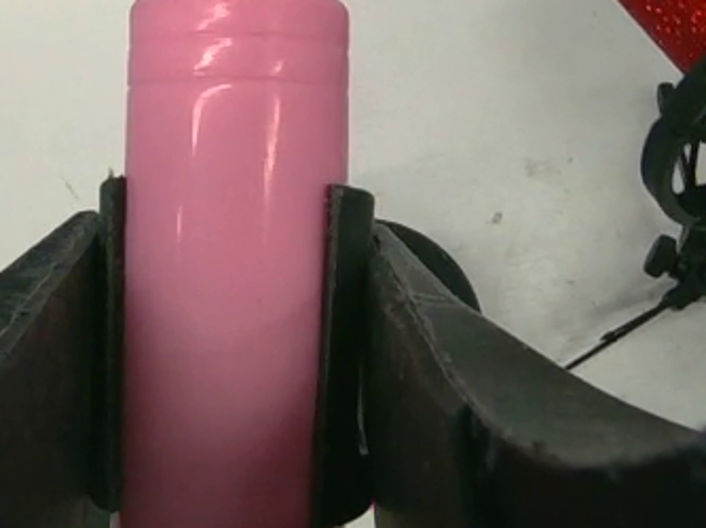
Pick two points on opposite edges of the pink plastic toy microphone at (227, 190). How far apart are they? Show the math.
Physical span: about 2.6 cm
Endpoints: (128, 190), (327, 192)
Span in pixels = sqrt((327 - 128)^2 + (192 - 190)^2) = 199 px
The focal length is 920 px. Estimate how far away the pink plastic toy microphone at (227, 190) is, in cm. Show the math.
Distance = focal length * physical span / span in pixels = 920 * 2.6 / 199 = 12.0 cm
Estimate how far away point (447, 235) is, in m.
0.538
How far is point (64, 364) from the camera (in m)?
0.111
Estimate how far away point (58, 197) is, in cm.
60.8
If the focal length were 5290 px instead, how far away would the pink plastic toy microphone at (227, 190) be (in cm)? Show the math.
Distance = focal length * physical span / span in pixels = 5290 * 2.6 / 199 = 69.1 cm
